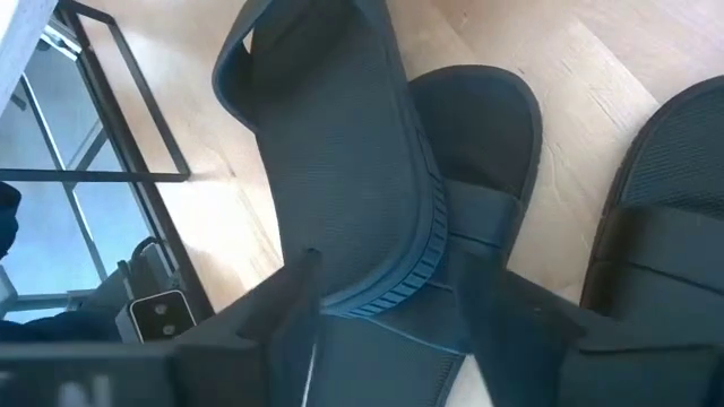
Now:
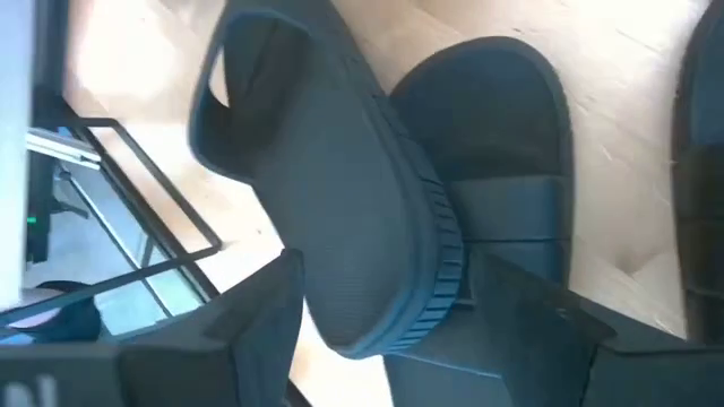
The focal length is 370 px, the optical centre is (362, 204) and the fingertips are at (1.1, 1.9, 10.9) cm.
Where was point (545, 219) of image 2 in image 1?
[496, 230]
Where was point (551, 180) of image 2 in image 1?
[512, 200]
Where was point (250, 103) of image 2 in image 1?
[274, 58]
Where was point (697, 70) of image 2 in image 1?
[640, 152]
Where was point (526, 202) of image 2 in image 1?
[486, 211]
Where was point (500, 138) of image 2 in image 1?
[480, 154]
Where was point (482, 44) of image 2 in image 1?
[492, 73]
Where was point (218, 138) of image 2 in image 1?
[238, 83]
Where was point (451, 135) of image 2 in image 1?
[442, 139]
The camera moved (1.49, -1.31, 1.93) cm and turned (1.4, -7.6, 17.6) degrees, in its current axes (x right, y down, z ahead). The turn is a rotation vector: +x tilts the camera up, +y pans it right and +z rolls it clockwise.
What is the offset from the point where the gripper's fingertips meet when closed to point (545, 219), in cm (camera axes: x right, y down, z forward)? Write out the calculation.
Same point in image 1: (496, 230)
Lens distortion: small
With the camera's turn undone = (496, 230) rotated by (-1.4, 7.6, -17.6) degrees = (557, 189)
Disparity in y = 189 - 219 = -30 px
Pixels from centre = 189 - 204 = -15 px
Depth = (focal length · move down - pixels from centre · move ahead) / disparity = (370 · (-1.31) - (-15) · 1.93) / (-30) = (-484.7 - (-28.95)) / (-30) = -455.75 / (-30) = 15.2 cm
Right of the camera = (x - centre x) · depth / focal length = (545 - 362) · 15.2 / 370 = 7.5 cm
Down from the camera = (y - centre y) · depth / focal length = (219 - 204) · 15.2 / 370 = 0.6 cm
Offset = (right, down, depth) - fingertips = (7.5, 0.6, 15.2) - (1.1, 1.9, 10.9) = (6.4, -1.3, 4.3) cm
Between the fingers? no
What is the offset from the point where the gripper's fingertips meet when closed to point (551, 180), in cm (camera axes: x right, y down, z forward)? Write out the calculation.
Same point in image 1: (512, 200)
Lens distortion: small
With the camera's turn undone = (512, 200) rotated by (-1.4, 7.6, -17.6) degrees = (564, 153)
Disparity in y = 153 - 180 = -27 px
Pixels from centre = 153 - 204 = -51 px
Depth = (focal length · move down - pixels from centre · move ahead) / disparity = (370 · (-1.31) - (-51) · 1.93) / (-27) = (-484.7 - (-98.43)) / (-27) = -386.27 / (-27) = 14.3 cm
Right of the camera = (x - centre x) · depth / focal length = (551 - 362) · 14.3 / 370 = 7.3 cm
Down from the camera = (y - centre y) · depth / focal length = (180 - 204) · 14.3 / 370 = -0.9 cm
Offset = (right, down, depth) - fingertips = (7.3, -0.9, 14.3) - (1.1, 1.9, 10.9) = (6.2, -2.8, 3.4) cm
Between the fingers? no
